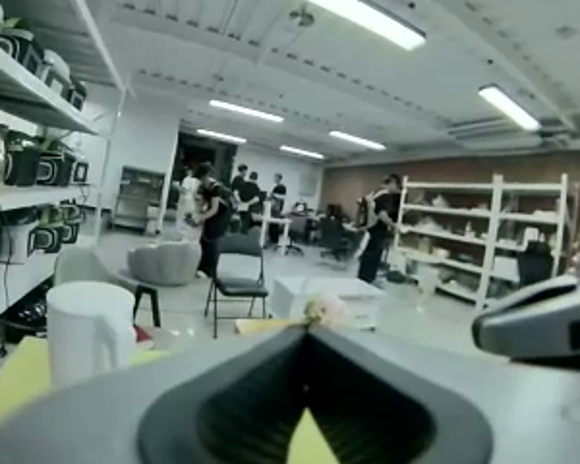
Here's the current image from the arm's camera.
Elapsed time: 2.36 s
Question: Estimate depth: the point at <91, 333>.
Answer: About 0.36 meters.

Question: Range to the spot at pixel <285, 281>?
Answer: 2.72 meters.

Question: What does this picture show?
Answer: It shows a workshop-like room with several people standing around, shelves along the sides, chairs, and a white mug near the camera.

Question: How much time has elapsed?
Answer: The elapsed time is 2.36 s.

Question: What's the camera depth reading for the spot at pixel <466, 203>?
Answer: 4.39 meters from the camera.

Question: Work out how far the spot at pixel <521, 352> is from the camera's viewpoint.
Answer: Roughly 0.16 meters.

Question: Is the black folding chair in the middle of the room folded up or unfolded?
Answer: Unfolded

